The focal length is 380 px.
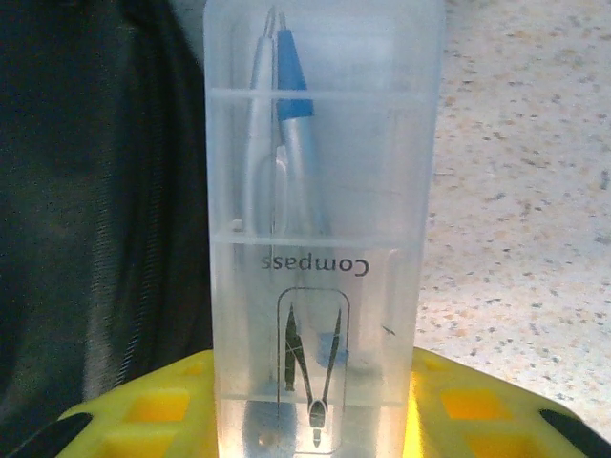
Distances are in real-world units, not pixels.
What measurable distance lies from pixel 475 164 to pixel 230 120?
13.5 cm

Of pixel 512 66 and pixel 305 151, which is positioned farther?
pixel 512 66

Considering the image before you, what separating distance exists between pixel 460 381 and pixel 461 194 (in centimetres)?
11.4

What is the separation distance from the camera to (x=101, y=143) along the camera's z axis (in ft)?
0.506

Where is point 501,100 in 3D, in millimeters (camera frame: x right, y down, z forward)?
(87, -59, 166)

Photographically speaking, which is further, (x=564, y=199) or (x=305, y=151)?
(x=564, y=199)

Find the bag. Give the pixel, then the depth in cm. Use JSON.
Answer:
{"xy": [86, 190], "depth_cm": 15.6}

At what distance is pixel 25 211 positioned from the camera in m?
0.158

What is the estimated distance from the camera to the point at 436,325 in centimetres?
17.0

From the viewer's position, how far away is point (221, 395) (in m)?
0.069

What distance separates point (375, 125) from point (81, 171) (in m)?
0.139

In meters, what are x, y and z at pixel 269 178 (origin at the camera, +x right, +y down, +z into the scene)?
(-0.007, -0.010, 0.068)

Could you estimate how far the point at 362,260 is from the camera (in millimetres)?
68

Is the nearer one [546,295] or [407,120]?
[407,120]

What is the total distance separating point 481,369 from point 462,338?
0.016 meters

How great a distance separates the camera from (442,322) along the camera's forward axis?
6.69 inches

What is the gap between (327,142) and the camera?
0.066m

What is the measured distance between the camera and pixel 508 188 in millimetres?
165

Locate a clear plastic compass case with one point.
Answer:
[320, 239]
